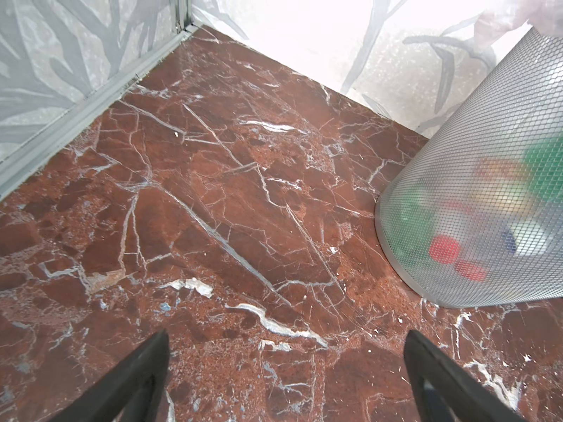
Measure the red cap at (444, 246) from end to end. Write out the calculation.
Physical size ≈ 3.3 cm
Edges: (440, 262), (448, 236)
Size in pixels = √((448 - 440)² + (262 - 236)²) = 27 px
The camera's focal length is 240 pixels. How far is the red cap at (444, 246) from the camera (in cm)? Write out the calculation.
Depth = focal length · physical size / size in pixels = 240 · 3.3 / 27 = 29.3 cm
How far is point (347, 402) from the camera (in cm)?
25.7
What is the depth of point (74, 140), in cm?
30.3
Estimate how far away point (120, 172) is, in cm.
30.1
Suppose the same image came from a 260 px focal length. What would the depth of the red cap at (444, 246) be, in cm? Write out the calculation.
Depth = focal length · physical size / size in pixels = 260 · 3.3 / 27 = 31.8 cm
